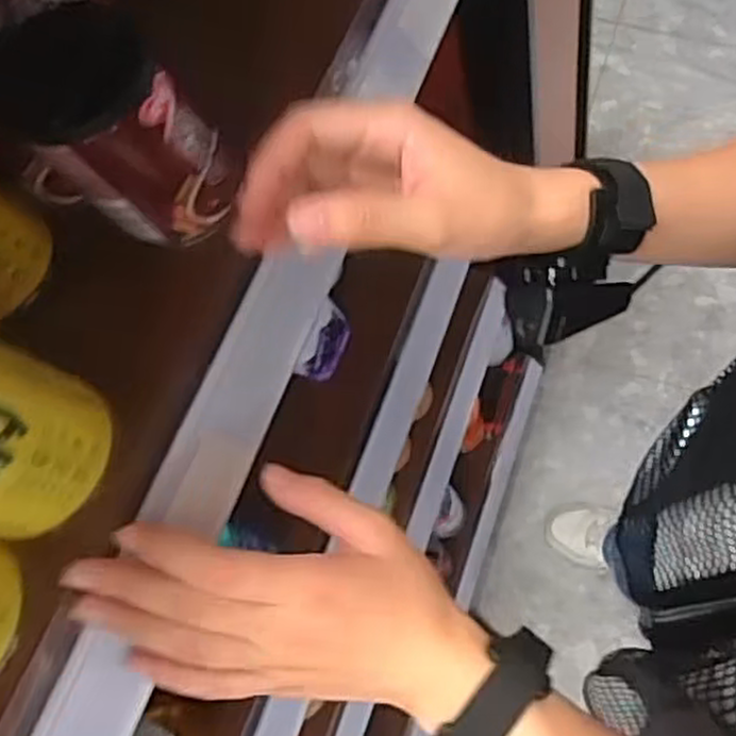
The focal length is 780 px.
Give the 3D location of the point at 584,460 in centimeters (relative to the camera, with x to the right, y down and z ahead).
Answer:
(38.3, 15.8, 131.8)

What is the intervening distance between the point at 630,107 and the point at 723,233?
4.034 feet

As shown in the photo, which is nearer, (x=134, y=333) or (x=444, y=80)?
(x=134, y=333)

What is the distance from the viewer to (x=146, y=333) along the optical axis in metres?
0.442

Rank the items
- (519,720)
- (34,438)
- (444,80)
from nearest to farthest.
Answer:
(34,438), (519,720), (444,80)

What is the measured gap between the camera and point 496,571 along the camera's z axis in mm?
1288

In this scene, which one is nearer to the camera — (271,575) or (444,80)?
(271,575)

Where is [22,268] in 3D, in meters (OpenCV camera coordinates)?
(-0.148, -0.047, 0.385)

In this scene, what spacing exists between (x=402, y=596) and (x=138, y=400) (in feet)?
0.582

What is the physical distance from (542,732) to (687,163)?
11.12 inches

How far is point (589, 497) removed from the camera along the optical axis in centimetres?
129.8

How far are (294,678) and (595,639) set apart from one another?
1007 millimetres

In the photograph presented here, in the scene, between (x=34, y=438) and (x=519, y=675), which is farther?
(x=519, y=675)

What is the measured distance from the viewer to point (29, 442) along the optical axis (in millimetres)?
317

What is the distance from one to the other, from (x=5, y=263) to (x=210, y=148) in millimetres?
99

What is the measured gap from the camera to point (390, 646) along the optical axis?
0.362m

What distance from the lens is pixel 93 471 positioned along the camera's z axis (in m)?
0.349

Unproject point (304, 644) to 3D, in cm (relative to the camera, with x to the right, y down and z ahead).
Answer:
(-2.2, 11.6, 35.7)

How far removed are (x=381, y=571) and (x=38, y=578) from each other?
148 mm

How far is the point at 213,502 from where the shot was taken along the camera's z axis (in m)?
0.392

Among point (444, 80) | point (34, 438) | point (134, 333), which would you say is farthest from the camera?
point (444, 80)

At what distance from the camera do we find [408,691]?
36.9 cm

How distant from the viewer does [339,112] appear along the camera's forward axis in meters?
0.309
